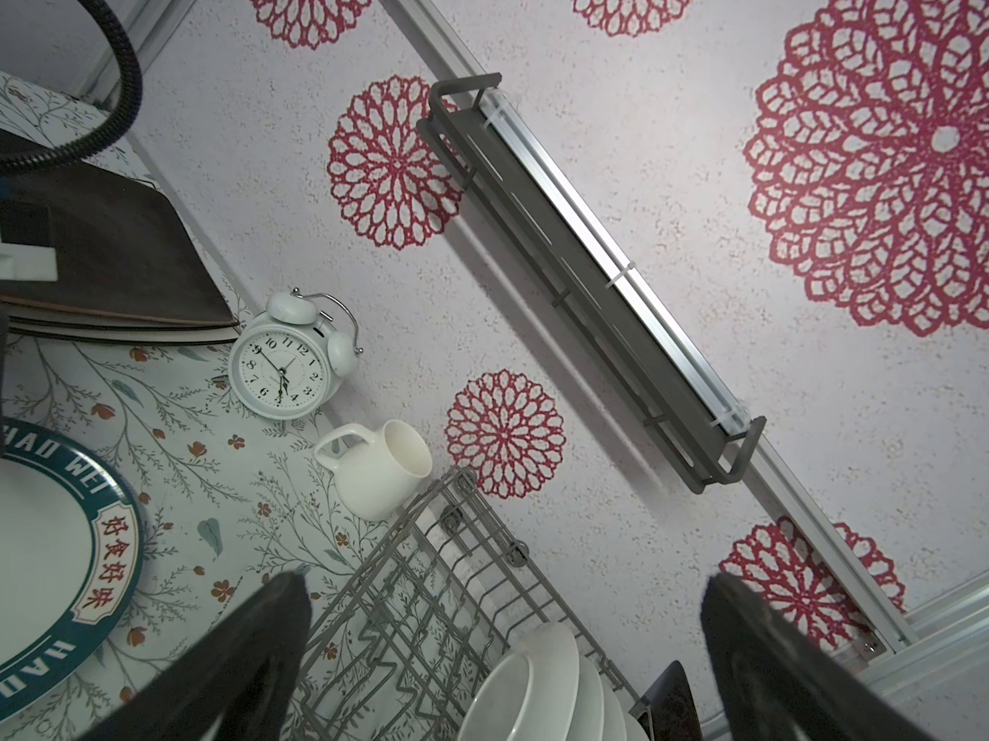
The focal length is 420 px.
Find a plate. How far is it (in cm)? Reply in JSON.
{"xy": [27, 528], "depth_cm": 26.5}
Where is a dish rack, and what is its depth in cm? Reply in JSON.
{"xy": [447, 590], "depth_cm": 54.9}
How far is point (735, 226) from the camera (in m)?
0.487
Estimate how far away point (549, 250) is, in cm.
40.3
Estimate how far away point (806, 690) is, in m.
0.064
